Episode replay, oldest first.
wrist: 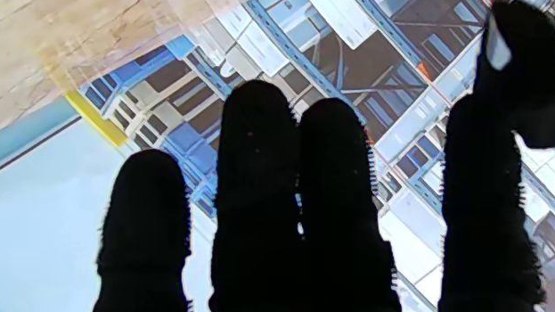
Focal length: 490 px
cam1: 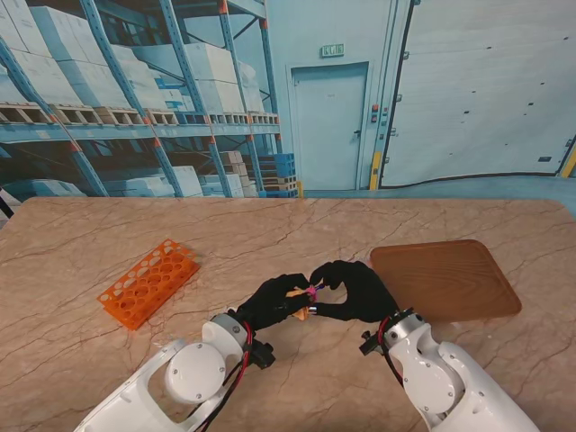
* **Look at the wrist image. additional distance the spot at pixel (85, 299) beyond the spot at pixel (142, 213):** 13 inches
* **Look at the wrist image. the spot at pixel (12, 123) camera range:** 18 inches
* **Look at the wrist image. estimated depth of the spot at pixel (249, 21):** 22 inches
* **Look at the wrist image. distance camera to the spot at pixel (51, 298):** 17 inches
